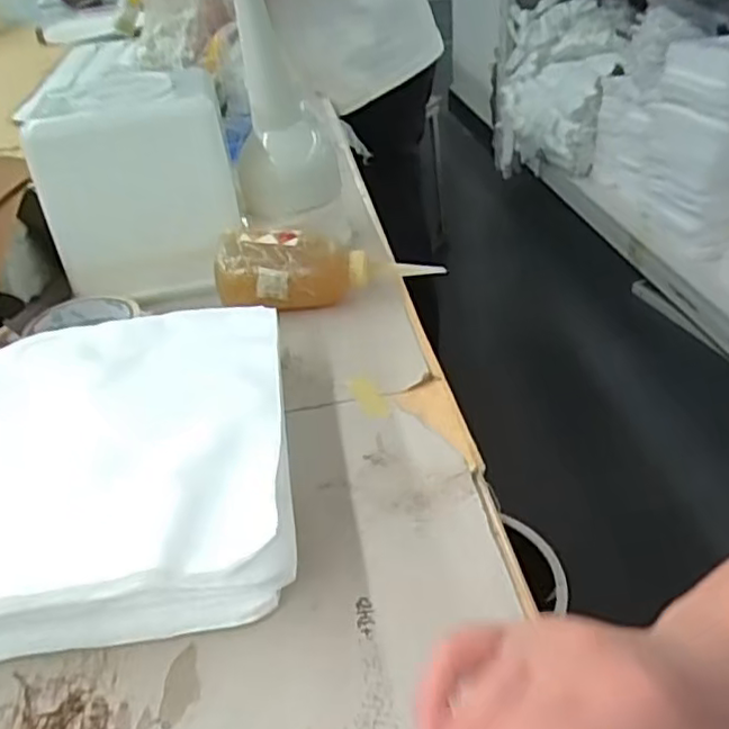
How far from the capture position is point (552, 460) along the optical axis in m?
1.969

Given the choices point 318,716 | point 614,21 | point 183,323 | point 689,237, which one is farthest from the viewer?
point 614,21

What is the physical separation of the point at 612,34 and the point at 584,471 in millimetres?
1546

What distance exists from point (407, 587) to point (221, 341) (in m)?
0.206

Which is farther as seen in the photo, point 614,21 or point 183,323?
point 614,21

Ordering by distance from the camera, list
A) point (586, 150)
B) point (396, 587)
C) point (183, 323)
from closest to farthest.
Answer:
1. point (396, 587)
2. point (183, 323)
3. point (586, 150)

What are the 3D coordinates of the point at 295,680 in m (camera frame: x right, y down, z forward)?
(-0.031, 0.139, 0.326)

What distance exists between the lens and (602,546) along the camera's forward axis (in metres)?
1.934

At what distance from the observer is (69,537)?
1.165ft

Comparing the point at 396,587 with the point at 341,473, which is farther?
the point at 341,473

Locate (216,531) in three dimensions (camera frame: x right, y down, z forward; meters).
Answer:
(-0.069, 0.078, 0.343)

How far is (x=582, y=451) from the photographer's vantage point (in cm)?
198.4

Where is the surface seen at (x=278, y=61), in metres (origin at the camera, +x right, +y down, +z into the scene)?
(-0.121, -0.426, 1.038)

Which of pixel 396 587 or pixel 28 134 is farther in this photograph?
pixel 28 134

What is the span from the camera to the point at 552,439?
1.978m

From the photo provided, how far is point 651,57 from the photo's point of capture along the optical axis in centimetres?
191.9

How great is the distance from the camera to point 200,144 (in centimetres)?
57.5

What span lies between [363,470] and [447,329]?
4.690 ft

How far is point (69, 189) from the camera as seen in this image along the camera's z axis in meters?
0.581

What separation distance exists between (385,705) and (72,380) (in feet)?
0.920

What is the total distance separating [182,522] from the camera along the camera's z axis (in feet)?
1.142

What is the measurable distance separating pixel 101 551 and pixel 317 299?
0.289 m

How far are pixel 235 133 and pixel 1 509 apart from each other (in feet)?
1.936
